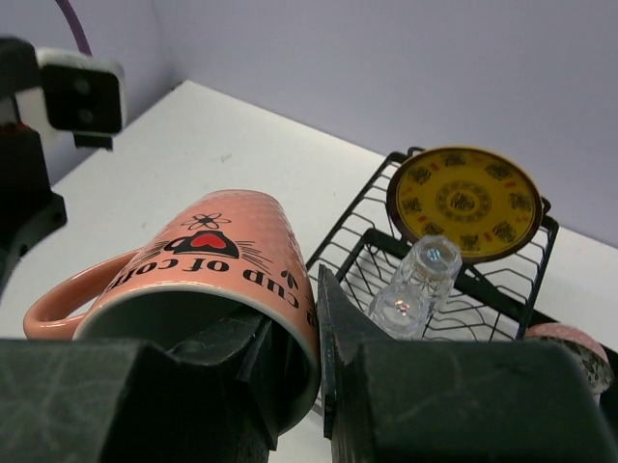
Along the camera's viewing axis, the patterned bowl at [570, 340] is 19 in out.
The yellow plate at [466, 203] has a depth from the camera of 16 in.
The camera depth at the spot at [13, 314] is 23 in.
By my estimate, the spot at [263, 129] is 34 in from the camera.
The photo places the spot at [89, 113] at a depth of 9 in.
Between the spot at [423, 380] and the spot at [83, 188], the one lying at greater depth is the spot at [83, 188].
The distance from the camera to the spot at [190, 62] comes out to 35 in.
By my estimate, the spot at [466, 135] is 27 in from the camera.
